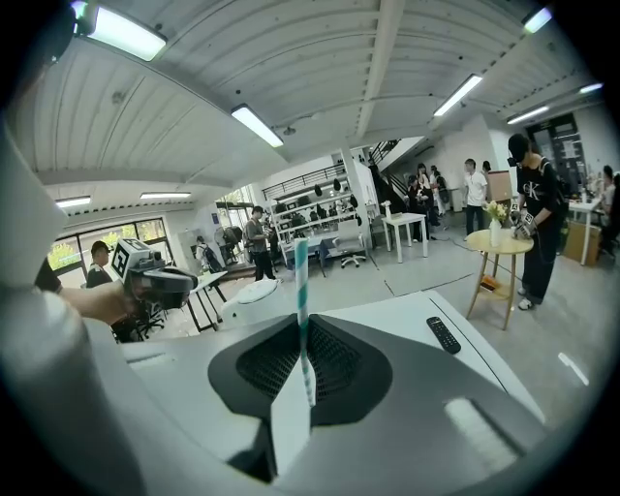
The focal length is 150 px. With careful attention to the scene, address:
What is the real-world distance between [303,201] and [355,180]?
1316 mm

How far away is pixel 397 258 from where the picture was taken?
2.548 m

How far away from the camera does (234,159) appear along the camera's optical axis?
2.777 metres

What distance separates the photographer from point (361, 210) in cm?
326.3

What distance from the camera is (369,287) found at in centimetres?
197.1

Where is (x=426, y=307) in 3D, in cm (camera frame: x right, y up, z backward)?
(42.9, -22.7, -42.3)

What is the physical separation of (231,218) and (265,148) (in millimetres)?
3251

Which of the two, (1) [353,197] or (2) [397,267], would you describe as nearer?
(2) [397,267]

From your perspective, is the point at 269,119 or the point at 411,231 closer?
the point at 269,119

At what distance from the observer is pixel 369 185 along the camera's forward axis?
4907 millimetres

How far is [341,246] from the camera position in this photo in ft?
9.484

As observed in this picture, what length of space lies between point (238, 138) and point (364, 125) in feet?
7.990

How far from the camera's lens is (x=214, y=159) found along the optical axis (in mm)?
2441

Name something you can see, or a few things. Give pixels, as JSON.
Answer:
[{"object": "striped straw", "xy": [301, 292]}]

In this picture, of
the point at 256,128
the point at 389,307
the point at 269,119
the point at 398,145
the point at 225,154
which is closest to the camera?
the point at 389,307

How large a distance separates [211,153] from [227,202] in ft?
9.461

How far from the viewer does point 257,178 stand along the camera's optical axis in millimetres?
3848

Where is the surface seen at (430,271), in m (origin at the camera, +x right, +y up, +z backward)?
(1.825, -0.398, -1.800)
